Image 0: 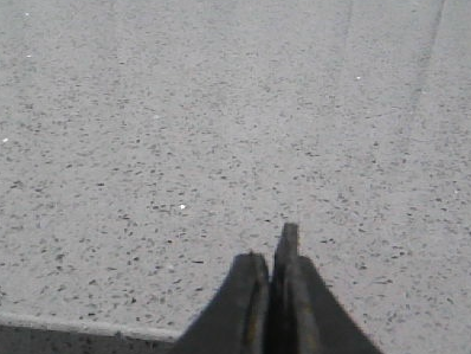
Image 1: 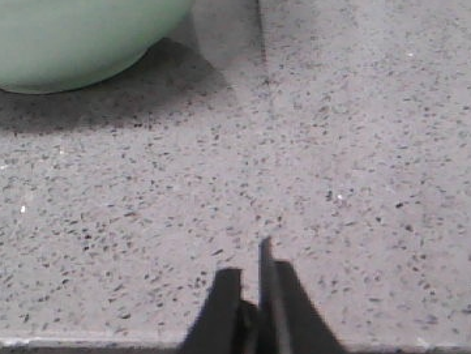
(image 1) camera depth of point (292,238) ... 20.7 cm
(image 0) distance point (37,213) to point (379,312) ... 13.8 cm
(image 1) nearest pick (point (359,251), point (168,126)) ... Point (359,251)
